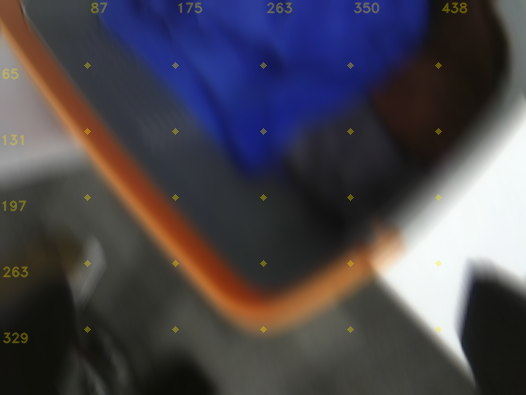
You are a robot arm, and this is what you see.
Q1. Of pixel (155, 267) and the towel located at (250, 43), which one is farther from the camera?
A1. pixel (155, 267)

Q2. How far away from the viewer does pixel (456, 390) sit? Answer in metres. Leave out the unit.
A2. 1.090

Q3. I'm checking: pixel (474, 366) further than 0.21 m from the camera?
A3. no

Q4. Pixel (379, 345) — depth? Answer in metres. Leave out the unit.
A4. 1.177

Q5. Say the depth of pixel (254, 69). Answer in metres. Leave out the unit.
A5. 0.416

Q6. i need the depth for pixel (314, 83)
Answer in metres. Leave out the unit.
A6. 0.357

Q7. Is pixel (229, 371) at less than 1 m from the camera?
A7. no

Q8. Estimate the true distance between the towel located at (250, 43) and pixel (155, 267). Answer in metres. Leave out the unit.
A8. 1.305

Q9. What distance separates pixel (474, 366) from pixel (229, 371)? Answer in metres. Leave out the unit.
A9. 1.522

